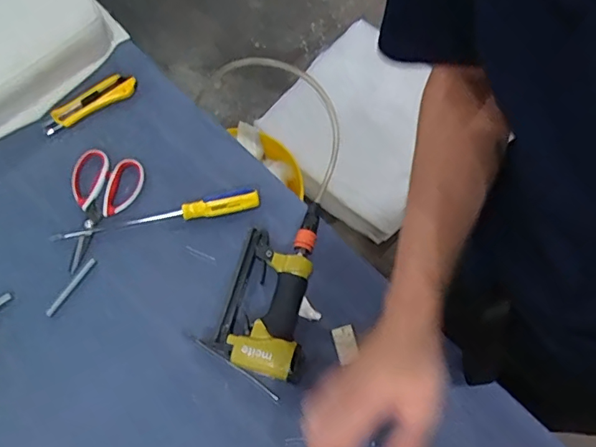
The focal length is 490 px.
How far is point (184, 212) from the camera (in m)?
0.719
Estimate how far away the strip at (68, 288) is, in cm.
71.2
